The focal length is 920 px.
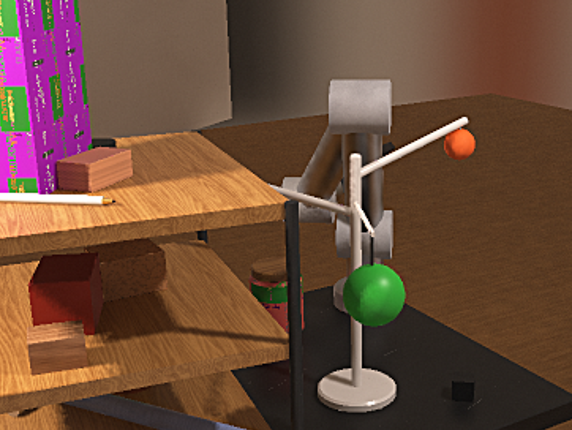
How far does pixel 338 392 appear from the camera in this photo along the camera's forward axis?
1160 mm

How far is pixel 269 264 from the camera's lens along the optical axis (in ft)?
4.43

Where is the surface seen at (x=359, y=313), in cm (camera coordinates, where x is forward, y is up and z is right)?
(95.3, -10.3, 7.6)

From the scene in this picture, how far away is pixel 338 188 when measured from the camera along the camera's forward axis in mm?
1587

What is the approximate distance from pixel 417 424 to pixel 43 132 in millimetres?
549

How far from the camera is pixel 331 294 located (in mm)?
1515

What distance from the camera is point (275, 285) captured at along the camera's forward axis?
4.332ft

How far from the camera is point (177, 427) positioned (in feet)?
3.47

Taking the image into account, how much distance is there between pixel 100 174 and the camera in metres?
0.96

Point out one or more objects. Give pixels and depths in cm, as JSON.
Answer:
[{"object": "box", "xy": [130, 267], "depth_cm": 107.3}, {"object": "block", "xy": [56, 347], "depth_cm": 89.5}, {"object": "ball", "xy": [373, 294], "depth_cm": 94.2}, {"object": "pen", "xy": [43, 198], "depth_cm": 91.3}]

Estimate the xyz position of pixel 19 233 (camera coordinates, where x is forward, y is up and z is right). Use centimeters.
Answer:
(83.0, -1.6, -23.4)

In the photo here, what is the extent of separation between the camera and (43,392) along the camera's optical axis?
86.9 cm
